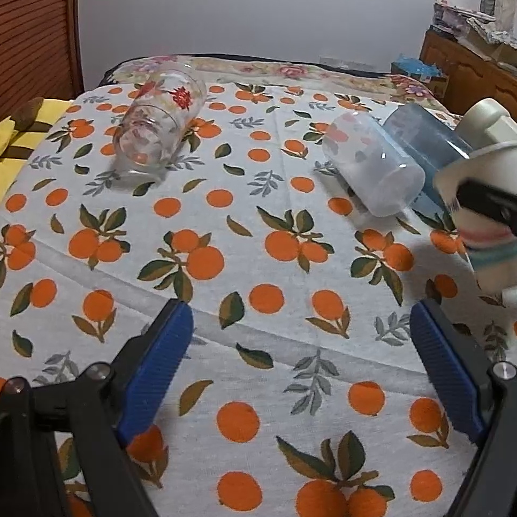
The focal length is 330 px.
<question>If a curtain were drawn across the photo starting from the right edge, would the frosted plastic cup at x=385, y=177 be hidden before the centre is?</question>
<answer>yes</answer>
<question>Is the frosted plastic cup at x=385, y=177's pixel x-coordinate less than half the image width?</question>
<answer>no</answer>
